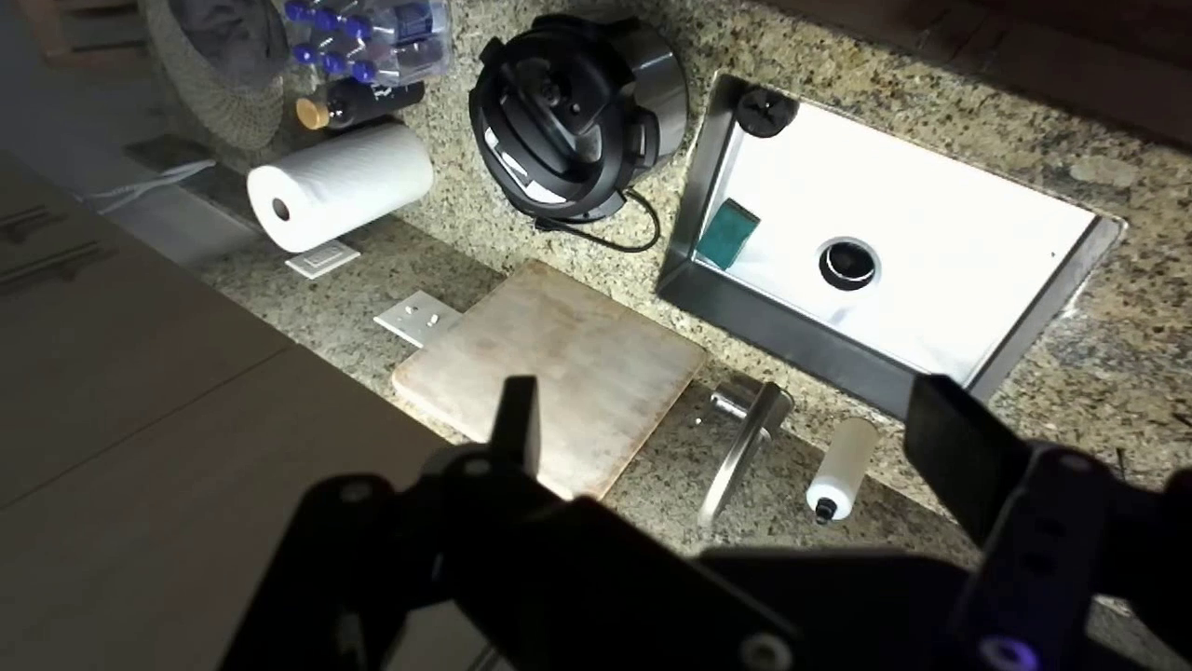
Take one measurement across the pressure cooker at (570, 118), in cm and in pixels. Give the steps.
Real size ≈ 27.5 cm
Edges: (469, 114), (684, 124)
Apparent size = sqrt((684 - 469)^2 + (124 - 114)^2) = 215 px
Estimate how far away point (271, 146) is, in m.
1.286
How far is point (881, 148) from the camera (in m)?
0.996
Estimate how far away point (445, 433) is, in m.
0.999
